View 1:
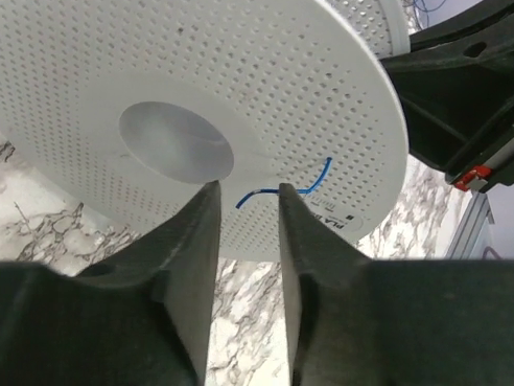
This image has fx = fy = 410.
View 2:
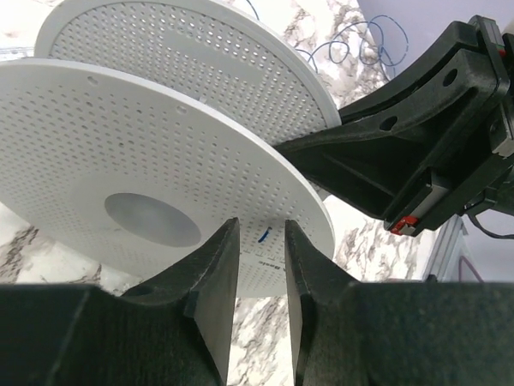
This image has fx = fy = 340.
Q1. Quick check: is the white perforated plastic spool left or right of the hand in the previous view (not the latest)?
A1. left

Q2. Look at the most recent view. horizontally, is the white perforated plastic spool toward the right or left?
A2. left

